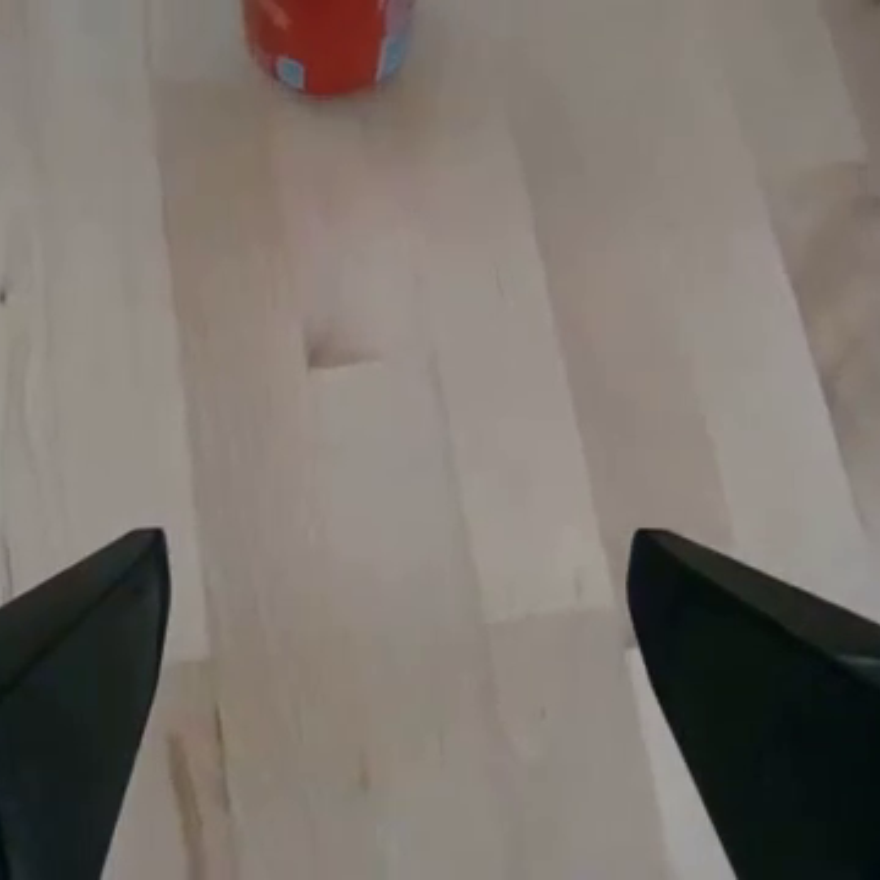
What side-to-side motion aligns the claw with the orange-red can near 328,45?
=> 12 millimetres to the left
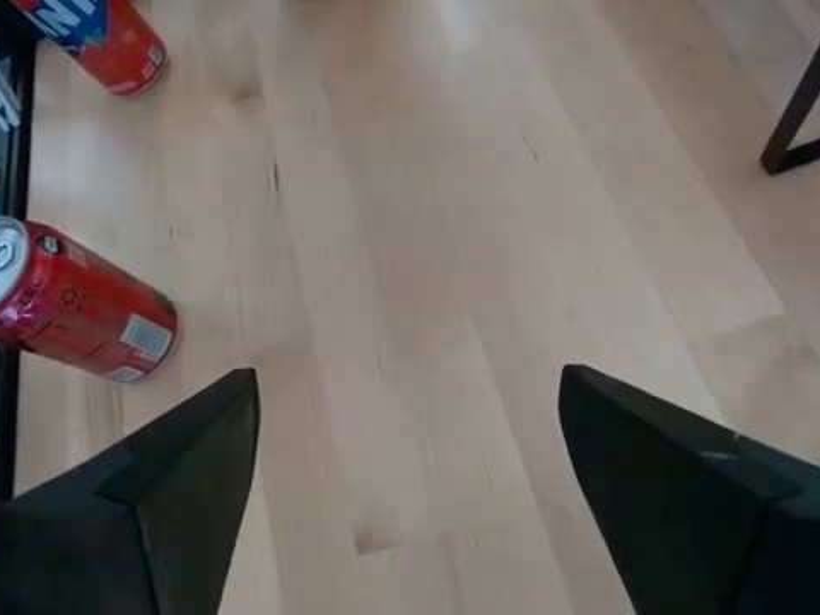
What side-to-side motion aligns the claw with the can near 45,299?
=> 166 millimetres to the left
